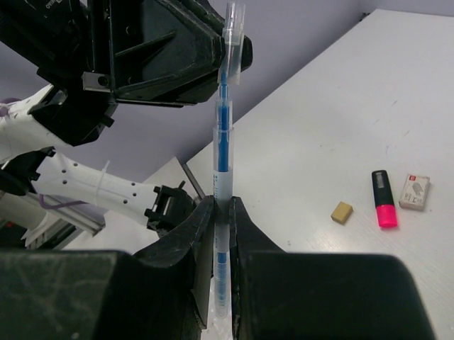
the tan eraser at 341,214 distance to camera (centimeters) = 46.3
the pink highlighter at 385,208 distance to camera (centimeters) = 42.9
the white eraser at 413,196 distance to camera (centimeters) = 42.1
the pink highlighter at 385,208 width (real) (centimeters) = 2.6
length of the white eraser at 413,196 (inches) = 2.2
